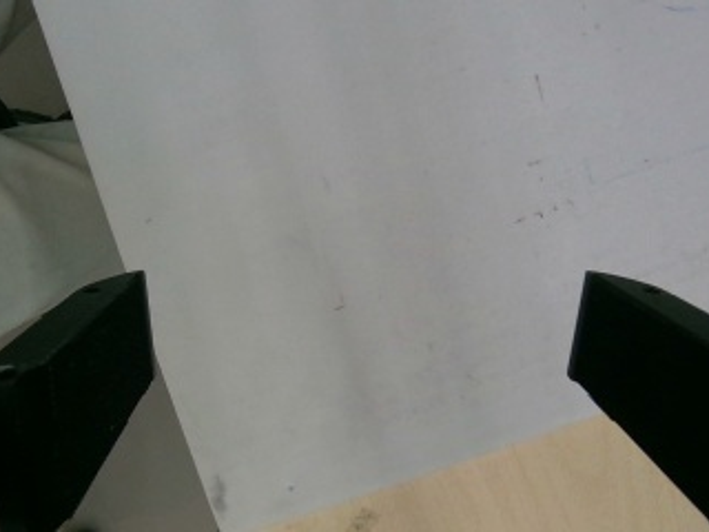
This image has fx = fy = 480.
(1) Which has the lower depth value, pixel 169,338 or pixel 685,400?
Solution: pixel 685,400
(2) Now find how far pixel 169,338 is from pixel 114,260. (in centimetres)
Solution: 17.0 centimetres
(3) Distance of pixel 346,43 from the lens, in centimetres?
Solution: 24.7 centimetres
(4) How far does pixel 114,260 lie from the point of view of this shot, in centimetres?
Solution: 37.6 centimetres
(5) Depth to pixel 231,151, please. (in centimetres)
Solution: 24.3 centimetres
